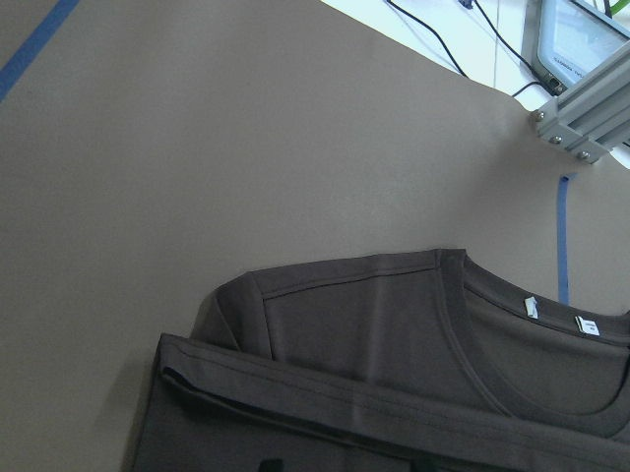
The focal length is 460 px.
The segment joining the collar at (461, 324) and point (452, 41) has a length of 44.4 centimetres.
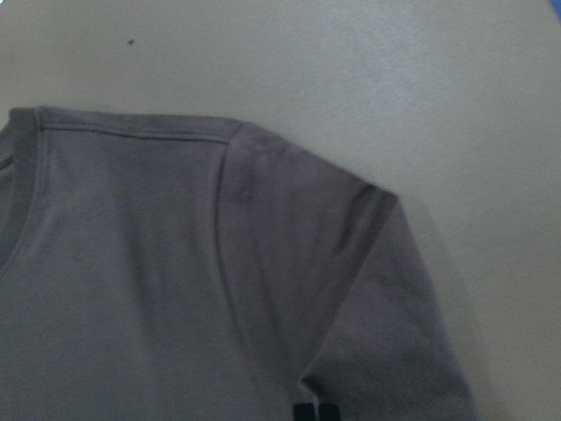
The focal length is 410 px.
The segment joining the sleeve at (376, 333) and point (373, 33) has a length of 15.0 centimetres.
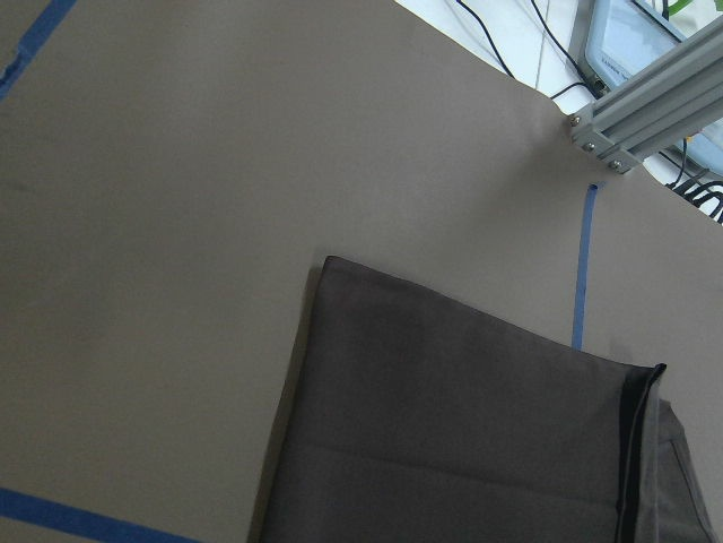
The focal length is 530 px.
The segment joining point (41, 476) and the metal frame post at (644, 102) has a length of 45.7 centimetres.
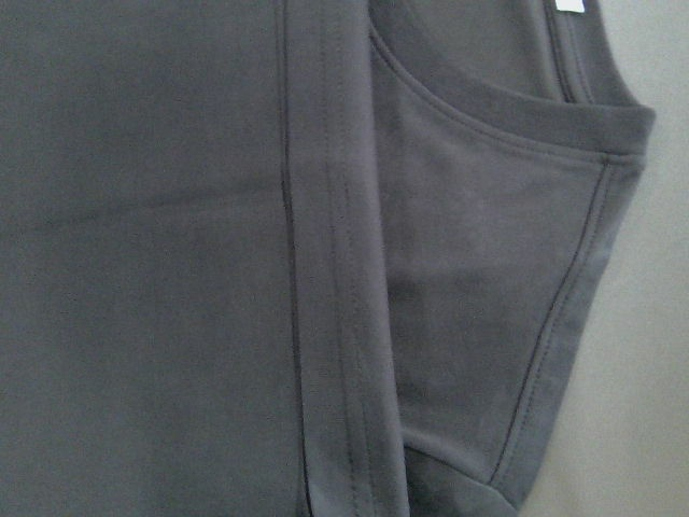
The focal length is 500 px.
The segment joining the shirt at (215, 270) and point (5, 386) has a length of 8.4 centimetres.
